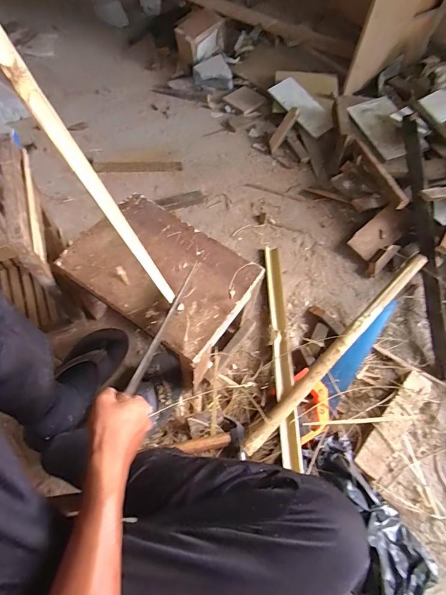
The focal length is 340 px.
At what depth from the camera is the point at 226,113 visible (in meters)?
1.24

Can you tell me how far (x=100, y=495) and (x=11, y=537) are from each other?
8.8cm

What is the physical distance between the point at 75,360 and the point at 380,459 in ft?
2.14

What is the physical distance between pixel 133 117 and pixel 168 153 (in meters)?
0.30

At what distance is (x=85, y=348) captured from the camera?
0.72 m

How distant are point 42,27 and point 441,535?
2.36m

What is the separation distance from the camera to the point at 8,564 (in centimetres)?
33.5

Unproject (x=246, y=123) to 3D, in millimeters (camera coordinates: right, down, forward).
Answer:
(85, -622, 1215)

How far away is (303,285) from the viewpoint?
0.89 metres

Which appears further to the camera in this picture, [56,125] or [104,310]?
[104,310]

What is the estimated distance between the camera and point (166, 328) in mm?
567

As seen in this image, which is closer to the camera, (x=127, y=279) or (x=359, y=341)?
(x=127, y=279)

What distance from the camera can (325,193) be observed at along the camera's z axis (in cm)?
104.6

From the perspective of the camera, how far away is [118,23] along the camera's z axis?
1533 millimetres

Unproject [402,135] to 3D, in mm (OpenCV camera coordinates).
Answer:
(544, -489, 1031)

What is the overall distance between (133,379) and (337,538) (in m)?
0.32

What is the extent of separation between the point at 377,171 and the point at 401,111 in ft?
0.78

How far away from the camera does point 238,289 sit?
613 millimetres

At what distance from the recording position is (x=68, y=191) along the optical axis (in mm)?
1013

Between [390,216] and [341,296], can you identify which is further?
[390,216]

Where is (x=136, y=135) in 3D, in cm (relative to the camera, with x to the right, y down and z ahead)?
(-30.1, -56.4, 118.4)

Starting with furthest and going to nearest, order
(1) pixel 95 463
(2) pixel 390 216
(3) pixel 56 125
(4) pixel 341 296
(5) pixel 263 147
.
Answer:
1. (5) pixel 263 147
2. (2) pixel 390 216
3. (4) pixel 341 296
4. (1) pixel 95 463
5. (3) pixel 56 125

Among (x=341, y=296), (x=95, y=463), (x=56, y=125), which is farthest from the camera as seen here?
(x=341, y=296)
